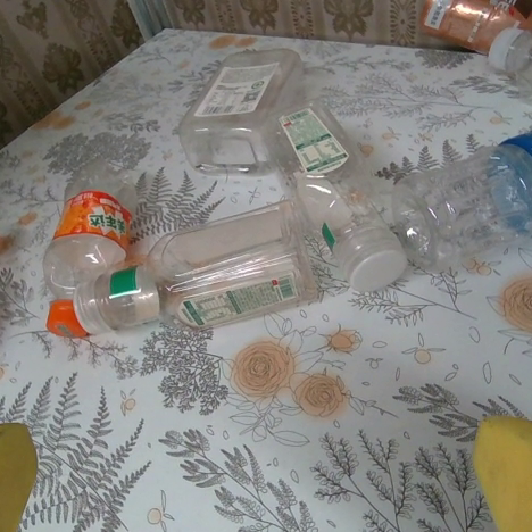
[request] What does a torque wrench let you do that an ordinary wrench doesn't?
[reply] It lets you tighten a bolt to a specific, measured torque.
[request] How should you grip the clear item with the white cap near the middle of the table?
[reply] Gently, without crushing the thin plastic.
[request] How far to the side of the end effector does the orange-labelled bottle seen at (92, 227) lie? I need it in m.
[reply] 0.120 meters to the left
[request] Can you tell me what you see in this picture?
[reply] Several clear plastic bottles lie on a table covered with a floral-patterned cloth, with yellow gripper tips at the lower corners.
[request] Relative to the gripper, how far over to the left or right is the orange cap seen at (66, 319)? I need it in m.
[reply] 0.130 meters to the left
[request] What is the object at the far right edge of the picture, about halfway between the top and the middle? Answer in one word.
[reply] Bottle
